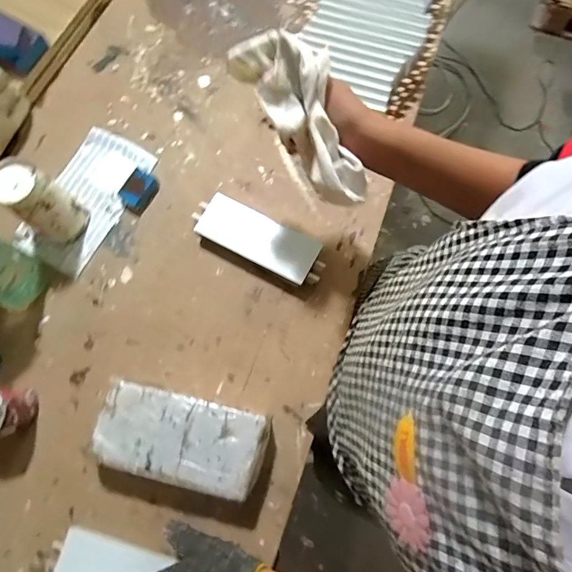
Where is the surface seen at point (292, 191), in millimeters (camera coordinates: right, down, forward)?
(11, -145, 644)

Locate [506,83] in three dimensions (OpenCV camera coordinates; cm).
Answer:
(99.8, -91.6, 189.9)

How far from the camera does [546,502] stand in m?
0.17

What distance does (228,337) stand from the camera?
1.955ft

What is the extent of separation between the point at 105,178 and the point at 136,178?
0.223ft

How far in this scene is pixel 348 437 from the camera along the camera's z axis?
0.37 meters

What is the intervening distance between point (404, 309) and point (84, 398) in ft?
1.55

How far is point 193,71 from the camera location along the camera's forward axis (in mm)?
724

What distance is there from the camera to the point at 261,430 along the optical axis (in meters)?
0.50

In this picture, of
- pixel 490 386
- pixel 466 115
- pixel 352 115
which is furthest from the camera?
pixel 466 115

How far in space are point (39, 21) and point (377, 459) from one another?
87.5 centimetres

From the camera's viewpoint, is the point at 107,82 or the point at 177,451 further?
the point at 107,82

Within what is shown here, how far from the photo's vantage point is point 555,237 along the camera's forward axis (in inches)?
8.90

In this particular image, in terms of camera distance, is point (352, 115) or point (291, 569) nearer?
point (352, 115)

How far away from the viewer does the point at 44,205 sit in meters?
0.56

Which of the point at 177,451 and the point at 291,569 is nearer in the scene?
the point at 177,451

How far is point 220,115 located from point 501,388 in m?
0.62

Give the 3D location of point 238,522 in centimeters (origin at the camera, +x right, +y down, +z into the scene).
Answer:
(-6.0, 30.1, 53.5)

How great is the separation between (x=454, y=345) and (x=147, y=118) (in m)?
0.64

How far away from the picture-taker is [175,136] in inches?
26.95

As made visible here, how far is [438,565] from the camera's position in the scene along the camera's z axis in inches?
9.59

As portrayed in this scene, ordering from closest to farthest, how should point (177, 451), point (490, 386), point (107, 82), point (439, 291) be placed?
point (490, 386), point (439, 291), point (177, 451), point (107, 82)

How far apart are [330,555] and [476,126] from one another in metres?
1.66
